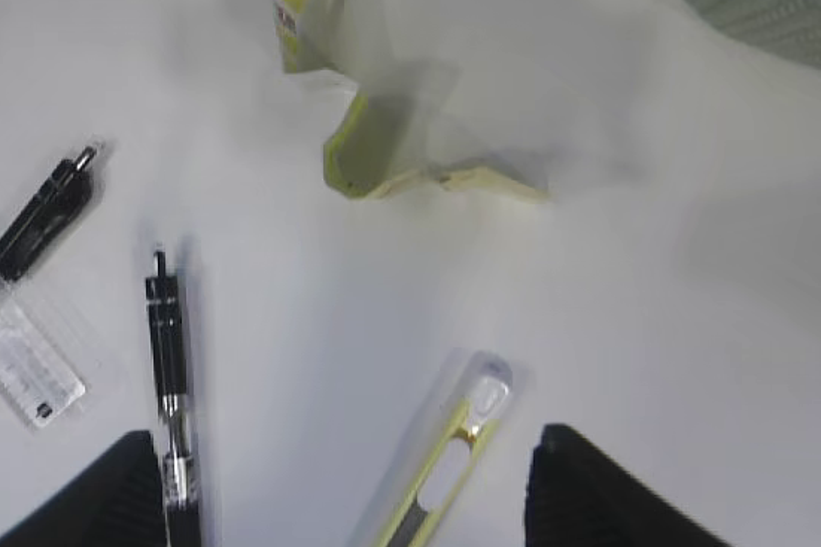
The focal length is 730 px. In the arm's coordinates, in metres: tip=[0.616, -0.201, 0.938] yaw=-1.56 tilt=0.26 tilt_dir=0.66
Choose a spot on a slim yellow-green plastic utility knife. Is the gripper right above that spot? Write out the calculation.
Slim yellow-green plastic utility knife: pixel (482, 398)
Going straight down, the gripper lands at: (396, 281)
Gap right in the picture ≈ 0.031 m
Gap up in the picture ≈ -0.037 m
Picture right, in the arm's axes = (cos(yaw), sin(yaw)) = (cos(-1.56), sin(-1.56)) = (0.011, -1.000)
Picture up, in the arm's axes = (-sin(yaw), cos(yaw)) = (1.000, 0.011)
Move = gap right × picture right + gap up × picture up = 0.031 × (0.011, -1.000) + (-0.037) × (1.000, 0.011) = (-0.037, -0.031) m
Goal = tip + move = (0.616, -0.201) + (-0.037, -0.031) = (0.579, -0.232) m
Distance to move = √((-0.037)² + (-0.031)²) = 0.048 m
Lined up (within 0.02 m)? 0.048 ≥ 0.02, so no
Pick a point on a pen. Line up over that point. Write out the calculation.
Pen: pixel (167, 327)
Going straight down, the gripper lands at: (396, 281)
Gap right in the picture ≈ -0.080 m
Gap up in the picture ≈ -0.016 m
Picture right, in the arm's axes = (cos(yaw), sin(yaw)) = (cos(-1.56), sin(-1.56)) = (0.011, -1.000)
Picture up, in the arm's axes = (-sin(yaw), cos(yaw)) = (1.000, 0.011)
Move = gap right × picture right + gap up × picture up = -0.080 × (0.011, -1.000) + (-0.016) × (1.000, 0.011) = (-0.017, 0.080) m
Goal = tip + move = (0.616, -0.201) + (-0.017, 0.080) = (0.599, -0.121) m
Distance to move = √((-0.017)² + 0.080²) = 0.082 m
Lined up already (within 0.02 m)? 0.082 ≥ 0.02, so no
